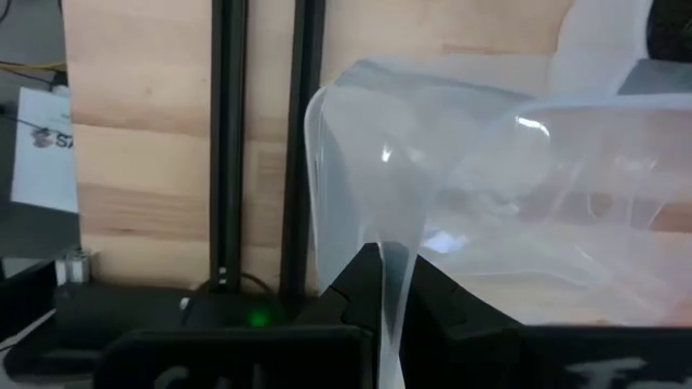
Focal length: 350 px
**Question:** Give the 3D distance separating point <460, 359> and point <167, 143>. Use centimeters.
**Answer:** approx. 27.0 centimeters

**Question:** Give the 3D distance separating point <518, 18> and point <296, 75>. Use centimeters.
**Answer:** approx. 17.1 centimeters

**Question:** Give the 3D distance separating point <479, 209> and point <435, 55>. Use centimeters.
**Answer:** approx. 12.7 centimeters

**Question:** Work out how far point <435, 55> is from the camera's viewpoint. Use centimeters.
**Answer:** approx. 26.2 centimeters

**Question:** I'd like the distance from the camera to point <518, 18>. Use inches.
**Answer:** approx. 10.2 inches

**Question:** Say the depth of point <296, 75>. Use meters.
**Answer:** approx. 0.249 meters

